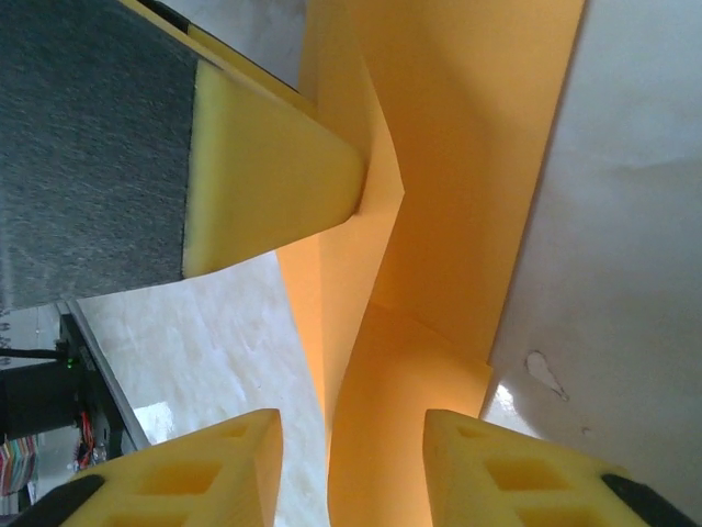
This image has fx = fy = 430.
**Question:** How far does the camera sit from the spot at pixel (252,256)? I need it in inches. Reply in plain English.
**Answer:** The z-distance from the camera to the spot at pixel (252,256) is 3.1 inches.

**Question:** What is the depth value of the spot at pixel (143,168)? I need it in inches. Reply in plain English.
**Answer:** The camera sees the spot at pixel (143,168) at a depth of 2.6 inches.

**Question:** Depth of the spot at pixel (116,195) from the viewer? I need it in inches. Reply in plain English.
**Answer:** The distance between the camera and the spot at pixel (116,195) comes out to 2.6 inches.

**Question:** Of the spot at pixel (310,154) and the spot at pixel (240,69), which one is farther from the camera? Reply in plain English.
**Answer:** Of the spot at pixel (240,69) and the spot at pixel (310,154), the more remote from the camera is the spot at pixel (240,69).

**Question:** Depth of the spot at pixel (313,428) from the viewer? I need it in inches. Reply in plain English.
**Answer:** In this image, the depth of the spot at pixel (313,428) is roughly 6.3 inches.

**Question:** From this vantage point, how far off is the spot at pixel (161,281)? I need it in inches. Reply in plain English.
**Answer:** The range from the camera to the spot at pixel (161,281) is 2.9 inches.

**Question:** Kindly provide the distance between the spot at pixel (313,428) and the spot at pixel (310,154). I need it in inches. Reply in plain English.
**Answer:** Measured point to point, the spot at pixel (313,428) and the spot at pixel (310,154) are 4.4 inches apart.

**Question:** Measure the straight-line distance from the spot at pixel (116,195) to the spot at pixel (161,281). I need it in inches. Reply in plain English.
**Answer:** From the spot at pixel (116,195) to the spot at pixel (161,281) it is 0.6 inches.

